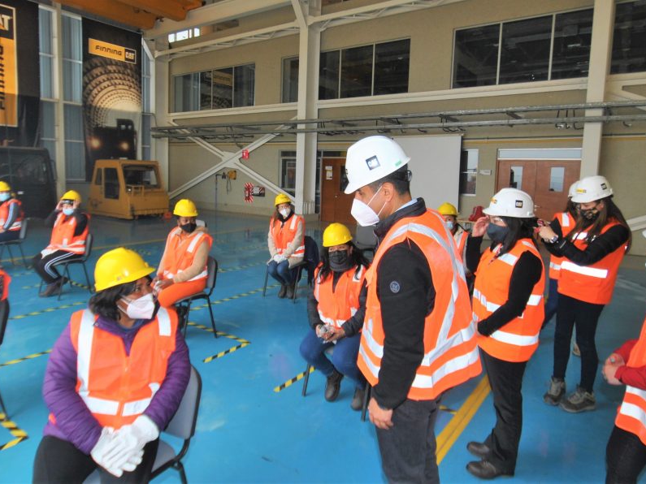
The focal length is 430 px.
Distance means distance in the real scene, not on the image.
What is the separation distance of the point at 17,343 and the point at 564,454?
5.15m

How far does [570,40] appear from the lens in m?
11.1

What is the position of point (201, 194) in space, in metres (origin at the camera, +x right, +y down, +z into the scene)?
(-5.39, -2.12, 19.34)

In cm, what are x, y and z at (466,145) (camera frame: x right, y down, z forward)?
(432, -289, 1284)

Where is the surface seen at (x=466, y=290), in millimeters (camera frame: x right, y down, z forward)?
(596, 201, 1783)

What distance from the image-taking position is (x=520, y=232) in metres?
2.47

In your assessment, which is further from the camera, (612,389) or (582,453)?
(612,389)

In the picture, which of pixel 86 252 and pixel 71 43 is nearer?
pixel 86 252

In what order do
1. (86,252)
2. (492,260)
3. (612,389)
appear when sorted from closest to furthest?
(492,260), (612,389), (86,252)

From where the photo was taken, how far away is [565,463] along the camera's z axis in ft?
9.23

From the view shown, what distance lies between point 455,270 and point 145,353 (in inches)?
58.4

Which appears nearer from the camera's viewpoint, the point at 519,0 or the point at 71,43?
the point at 519,0

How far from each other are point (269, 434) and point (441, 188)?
1132 centimetres

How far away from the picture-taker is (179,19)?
16067mm

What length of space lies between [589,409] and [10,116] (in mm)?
17865

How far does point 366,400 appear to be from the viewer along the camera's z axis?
323cm

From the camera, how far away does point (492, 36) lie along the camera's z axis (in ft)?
40.1

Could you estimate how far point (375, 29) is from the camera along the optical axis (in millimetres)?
14161

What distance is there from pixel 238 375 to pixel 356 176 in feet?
9.26

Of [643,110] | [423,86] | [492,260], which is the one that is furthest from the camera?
[423,86]

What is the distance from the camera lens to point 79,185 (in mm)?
17549

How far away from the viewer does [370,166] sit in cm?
172

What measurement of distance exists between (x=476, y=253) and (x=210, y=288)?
120 inches
